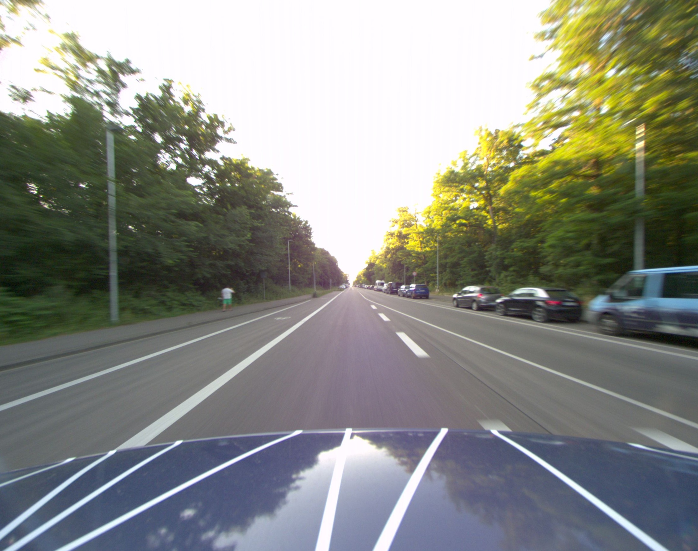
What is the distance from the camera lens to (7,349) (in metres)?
8.23

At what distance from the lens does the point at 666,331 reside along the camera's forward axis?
22.5 ft

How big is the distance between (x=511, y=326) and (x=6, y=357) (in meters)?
15.8

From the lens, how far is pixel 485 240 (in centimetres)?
3195

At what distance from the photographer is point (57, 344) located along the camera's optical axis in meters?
8.87

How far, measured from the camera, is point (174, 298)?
54.3 ft

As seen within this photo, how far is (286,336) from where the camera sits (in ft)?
31.3

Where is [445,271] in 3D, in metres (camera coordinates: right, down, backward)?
(14.81, -0.60, -43.33)

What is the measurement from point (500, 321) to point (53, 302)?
17.7 m

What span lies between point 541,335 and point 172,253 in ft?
58.8

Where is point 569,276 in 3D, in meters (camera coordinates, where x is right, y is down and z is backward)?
(14.73, 0.07, -18.84)

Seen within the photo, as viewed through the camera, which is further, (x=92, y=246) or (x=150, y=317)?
(x=150, y=317)

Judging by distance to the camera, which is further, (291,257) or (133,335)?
(291,257)

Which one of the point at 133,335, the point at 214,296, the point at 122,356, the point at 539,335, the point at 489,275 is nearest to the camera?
the point at 122,356

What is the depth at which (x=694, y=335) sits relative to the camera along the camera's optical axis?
6.34 metres

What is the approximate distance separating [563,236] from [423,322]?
9.38 metres

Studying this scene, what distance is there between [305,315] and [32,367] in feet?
35.6

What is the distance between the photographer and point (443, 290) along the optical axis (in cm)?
4067

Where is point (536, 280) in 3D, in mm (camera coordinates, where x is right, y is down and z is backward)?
(13457, 427, -20284)

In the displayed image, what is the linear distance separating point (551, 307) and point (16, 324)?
1841 centimetres

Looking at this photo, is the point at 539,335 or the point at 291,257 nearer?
the point at 539,335

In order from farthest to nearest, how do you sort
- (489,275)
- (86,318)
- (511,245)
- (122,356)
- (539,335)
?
(489,275) > (511,245) > (86,318) > (539,335) > (122,356)

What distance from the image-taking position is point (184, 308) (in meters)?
17.3
